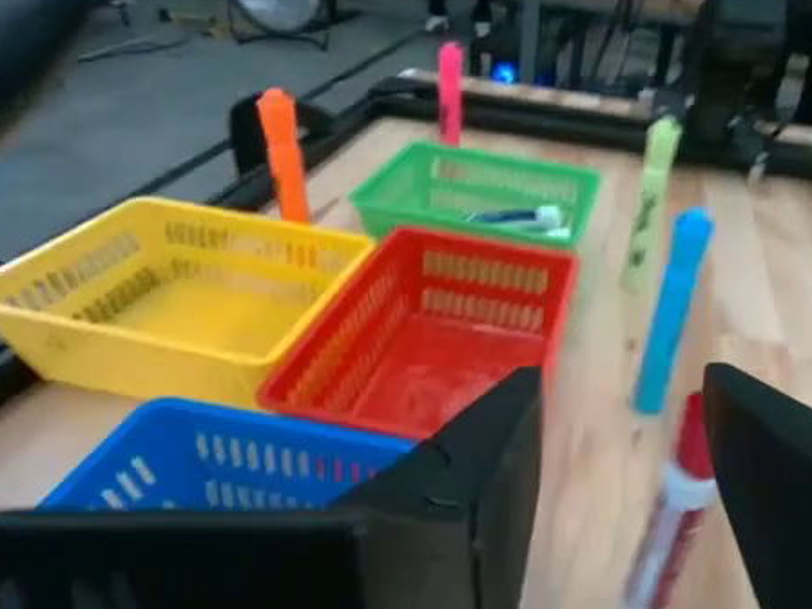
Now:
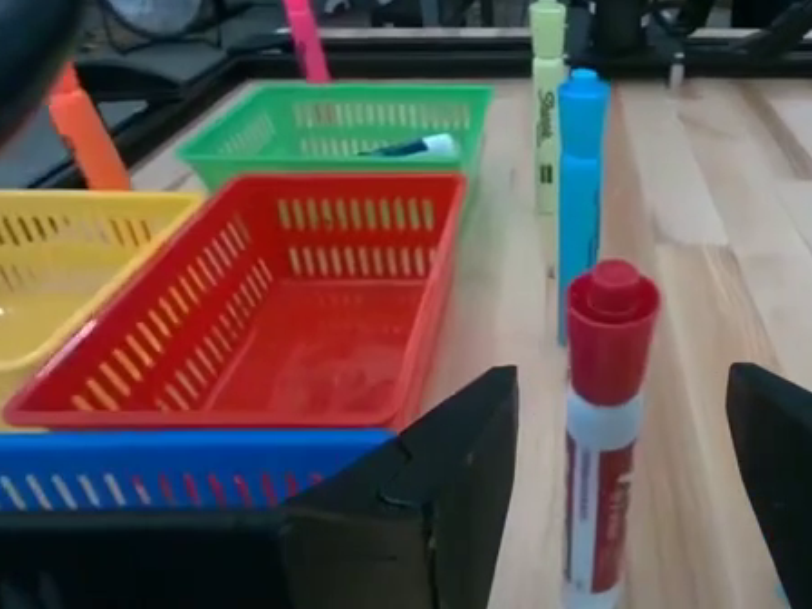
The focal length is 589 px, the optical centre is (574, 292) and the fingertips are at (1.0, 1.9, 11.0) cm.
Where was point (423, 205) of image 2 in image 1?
[539, 274]
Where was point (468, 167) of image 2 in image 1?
[579, 247]
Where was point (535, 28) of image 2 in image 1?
[651, 139]
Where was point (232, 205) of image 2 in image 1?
[393, 252]
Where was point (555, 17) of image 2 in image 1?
[669, 135]
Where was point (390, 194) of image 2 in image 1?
[515, 262]
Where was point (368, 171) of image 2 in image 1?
[502, 240]
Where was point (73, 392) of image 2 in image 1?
[289, 388]
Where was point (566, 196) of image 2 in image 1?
[666, 299]
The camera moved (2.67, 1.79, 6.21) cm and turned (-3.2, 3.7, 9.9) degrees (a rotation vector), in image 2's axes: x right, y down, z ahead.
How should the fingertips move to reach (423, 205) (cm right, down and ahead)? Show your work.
Same point in image 1: (539, 274)
Lens distortion: small
With the camera's turn undone = (539, 274) rotated by (3.2, -3.7, -9.9) degrees = (495, 251)
Shift in x = 495 - 423 = 72 px
Pixels from centre = 495 - 574 = -79 px
Depth = (focal length * move right - pixels from centre * move ahead) / shift = (589 * 2.67 - (-79) * 6.21) / 72 = (1572.63 - (-490.59)) / 72 = 2063.22 / 72 = 28.7 cm
Right of the camera = (x - centre x) * depth / focal length = (423 - 574) * 28.7 / 589 = -7.4 cm
Down from the camera = (y - centre y) * depth / focal length = (205 - 292) * 28.7 / 589 = -4.2 cm
From the fingertips = (right, down, depth) - fingertips = (-7.4, -4.2, 28.7) - (1.0, 1.9, 11.0) = (-8.4, -6.1, 17.7) cm
Between the fingers? no
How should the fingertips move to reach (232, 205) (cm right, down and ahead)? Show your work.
Same point in image 1: (393, 252)
Lens distortion: small
With the camera's turn undone = (393, 252) rotated by (3.2, -3.7, -9.9) degrees = (343, 254)
Shift in x = 343 - 232 = 111 px
Pixels from centre = 343 - 574 = -231 px
Depth = (focal length * move right - pixels from centre * move ahead) / shift = (589 * 2.67 - (-231) * 6.21) / 111 = (1572.63 - (-1434.51)) / 111 = 3007.14 / 111 = 27.1 cm
Right of the camera = (x - centre x) * depth / focal length = (232 - 574) * 27.1 / 589 = -15.7 cm
Down from the camera = (y - centre y) * depth / focal length = (205 - 292) * 27.1 / 589 = -4.0 cm
From the fingertips = (right, down, depth) - fingertips = (-15.7, -4.0, 27.1) - (1.0, 1.9, 11.0) = (-16.7, -5.9, 16.1) cm
Between the fingers? no
